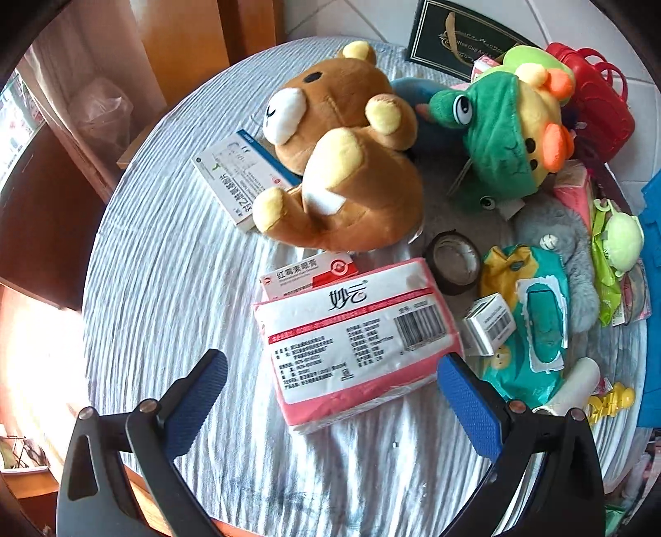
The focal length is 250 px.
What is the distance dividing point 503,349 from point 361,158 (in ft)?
0.59

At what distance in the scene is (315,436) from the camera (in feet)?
0.54

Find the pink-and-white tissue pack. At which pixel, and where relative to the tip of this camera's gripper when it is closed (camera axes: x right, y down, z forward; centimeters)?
(351,335), offset (1.2, -0.5, 0.4)

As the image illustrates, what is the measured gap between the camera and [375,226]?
0.15 m

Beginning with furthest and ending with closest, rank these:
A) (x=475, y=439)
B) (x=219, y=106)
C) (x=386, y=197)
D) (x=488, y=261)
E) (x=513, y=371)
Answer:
(x=219, y=106)
(x=488, y=261)
(x=513, y=371)
(x=386, y=197)
(x=475, y=439)

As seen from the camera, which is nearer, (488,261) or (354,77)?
(354,77)

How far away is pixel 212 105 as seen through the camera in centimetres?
28.7

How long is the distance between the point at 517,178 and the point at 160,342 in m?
0.33

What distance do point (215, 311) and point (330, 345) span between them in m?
0.11

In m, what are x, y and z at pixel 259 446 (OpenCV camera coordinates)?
(-0.054, 0.128, 0.160)

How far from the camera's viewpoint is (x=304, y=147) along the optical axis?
0.546 feet

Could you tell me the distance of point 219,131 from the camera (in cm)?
26.4

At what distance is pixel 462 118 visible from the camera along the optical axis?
142 mm

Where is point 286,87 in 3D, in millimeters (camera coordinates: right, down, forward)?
(-33, -144, 149)

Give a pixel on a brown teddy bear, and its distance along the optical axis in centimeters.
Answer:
(343, 165), 10.6 centimeters

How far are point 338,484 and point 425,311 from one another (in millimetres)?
150

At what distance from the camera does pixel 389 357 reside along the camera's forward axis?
0.13 metres

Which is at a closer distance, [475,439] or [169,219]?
[475,439]

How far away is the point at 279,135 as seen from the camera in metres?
0.16
